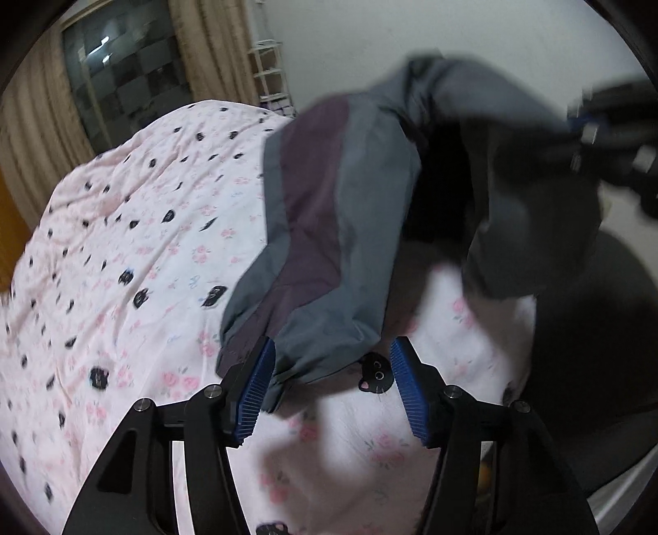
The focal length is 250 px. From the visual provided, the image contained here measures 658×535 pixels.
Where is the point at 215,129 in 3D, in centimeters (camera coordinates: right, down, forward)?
(-35.7, -46.5, 62.9)

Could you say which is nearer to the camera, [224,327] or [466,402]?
[466,402]

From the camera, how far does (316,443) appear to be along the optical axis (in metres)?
0.132

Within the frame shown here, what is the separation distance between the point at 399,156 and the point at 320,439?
0.574 feet

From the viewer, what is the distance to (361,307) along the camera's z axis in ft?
0.420

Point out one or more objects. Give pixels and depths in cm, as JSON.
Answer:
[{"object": "sleeve cuff", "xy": [288, 370], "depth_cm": 13.0}]

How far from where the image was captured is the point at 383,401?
15.0 centimetres

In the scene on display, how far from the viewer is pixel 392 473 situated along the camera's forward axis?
11.8 cm

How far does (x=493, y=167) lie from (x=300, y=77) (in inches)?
79.32

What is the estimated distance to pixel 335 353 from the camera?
0.126m

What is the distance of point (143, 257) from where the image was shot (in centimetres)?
30.4

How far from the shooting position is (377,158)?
128 millimetres

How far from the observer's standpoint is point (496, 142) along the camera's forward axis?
78 mm

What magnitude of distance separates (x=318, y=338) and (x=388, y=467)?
0.096 m

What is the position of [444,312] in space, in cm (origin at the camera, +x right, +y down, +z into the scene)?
(9.1, 2.7, 18.4)

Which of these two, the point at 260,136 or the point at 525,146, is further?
the point at 260,136

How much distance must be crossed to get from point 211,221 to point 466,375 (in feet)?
1.171

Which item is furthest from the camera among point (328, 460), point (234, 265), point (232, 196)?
point (232, 196)
